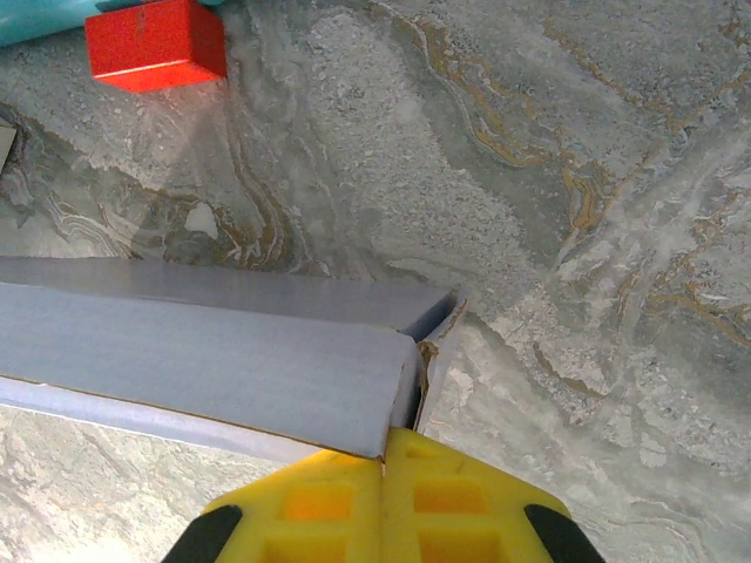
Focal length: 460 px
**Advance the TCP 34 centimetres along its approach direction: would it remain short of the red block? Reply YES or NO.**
NO

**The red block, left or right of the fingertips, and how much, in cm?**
left 10.7 centimetres

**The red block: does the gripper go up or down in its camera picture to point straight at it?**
up

